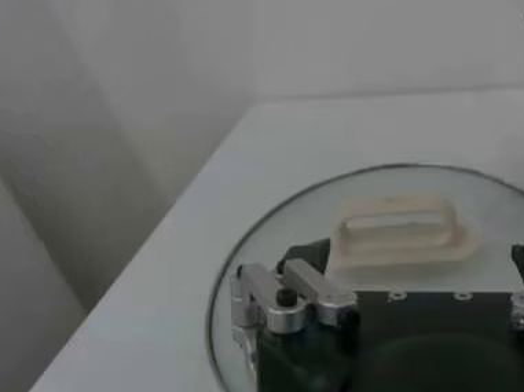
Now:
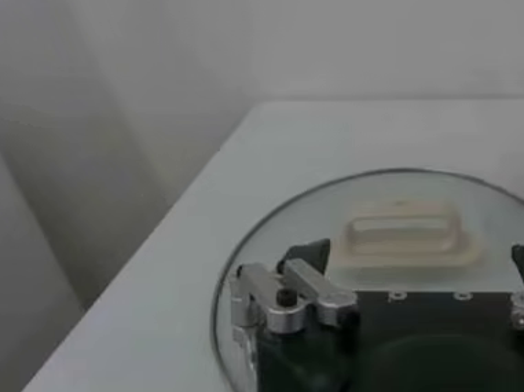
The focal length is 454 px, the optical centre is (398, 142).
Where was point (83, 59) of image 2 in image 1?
[74, 67]
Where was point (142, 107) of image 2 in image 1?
[136, 113]
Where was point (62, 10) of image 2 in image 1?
[50, 17]
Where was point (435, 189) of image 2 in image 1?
[432, 182]
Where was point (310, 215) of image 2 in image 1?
[305, 214]
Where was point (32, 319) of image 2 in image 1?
[35, 330]
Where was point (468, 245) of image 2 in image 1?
[465, 239]
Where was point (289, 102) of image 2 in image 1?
[283, 101]
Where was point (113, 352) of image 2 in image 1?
[108, 361]
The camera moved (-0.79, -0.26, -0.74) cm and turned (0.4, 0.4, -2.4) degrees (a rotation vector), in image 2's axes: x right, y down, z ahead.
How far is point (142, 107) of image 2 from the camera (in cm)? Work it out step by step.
Same point in image 1: (136, 113)
Lens distortion: small
Corrected for the turn = (136, 113) rotated by (-0.4, -0.4, 2.4) degrees = (133, 105)
Parallax in x = 133 − 142 = -9 px, too small to triangulate
Depth ≈ 65.2 cm
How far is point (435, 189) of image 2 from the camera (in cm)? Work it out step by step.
Same point in image 1: (432, 182)
Lens distortion: small
Corrected for the turn = (432, 182) rotated by (-0.4, -0.4, 2.4) degrees = (427, 186)
Parallax in x = 427 − 435 = -8 px, too small to triangulate
Depth ≈ 43.2 cm
